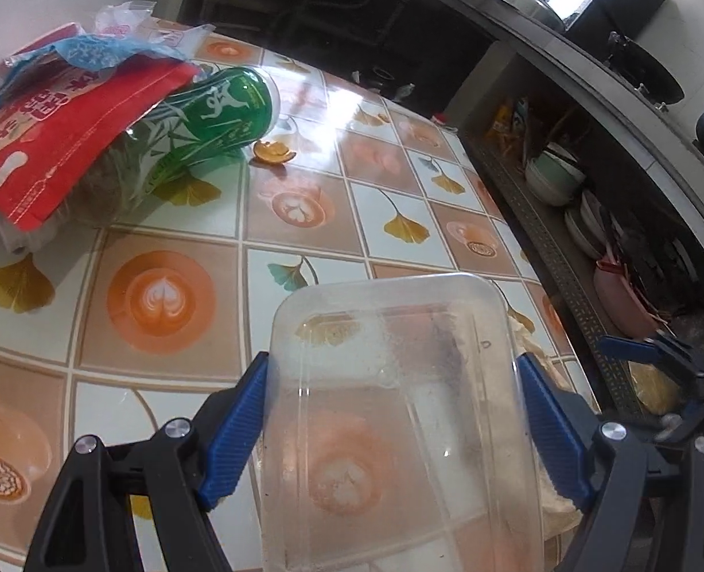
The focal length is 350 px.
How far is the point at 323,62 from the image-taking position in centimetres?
122.3

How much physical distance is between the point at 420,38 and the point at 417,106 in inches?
13.27

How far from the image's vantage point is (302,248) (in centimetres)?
25.5

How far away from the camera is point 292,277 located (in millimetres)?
236

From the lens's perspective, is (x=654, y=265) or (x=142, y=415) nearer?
(x=142, y=415)

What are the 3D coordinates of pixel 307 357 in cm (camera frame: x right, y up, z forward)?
(-1.5, -2.3, 11.3)

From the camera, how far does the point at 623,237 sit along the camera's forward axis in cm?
79.0

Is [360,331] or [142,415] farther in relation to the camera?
[142,415]

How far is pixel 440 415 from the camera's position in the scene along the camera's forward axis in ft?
0.327

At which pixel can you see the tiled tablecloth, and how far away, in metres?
[305, 210], 0.280 metres

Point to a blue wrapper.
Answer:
(87, 52)

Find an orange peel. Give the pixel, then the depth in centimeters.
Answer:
(273,152), 30.1 centimeters

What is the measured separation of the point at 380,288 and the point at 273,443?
62 mm

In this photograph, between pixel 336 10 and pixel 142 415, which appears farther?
pixel 336 10

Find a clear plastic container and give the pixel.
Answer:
[397, 485]

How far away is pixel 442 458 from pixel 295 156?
0.294 m

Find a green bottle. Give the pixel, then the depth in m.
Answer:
[207, 124], 0.207 m

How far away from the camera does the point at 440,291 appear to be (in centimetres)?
11.4

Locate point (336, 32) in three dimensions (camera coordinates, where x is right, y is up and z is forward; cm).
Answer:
(-8.9, 98.6, 112.3)

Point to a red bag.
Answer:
(58, 135)

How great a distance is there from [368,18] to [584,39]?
81.0 centimetres

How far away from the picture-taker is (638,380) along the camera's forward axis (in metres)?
0.563

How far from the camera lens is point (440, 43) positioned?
1183mm
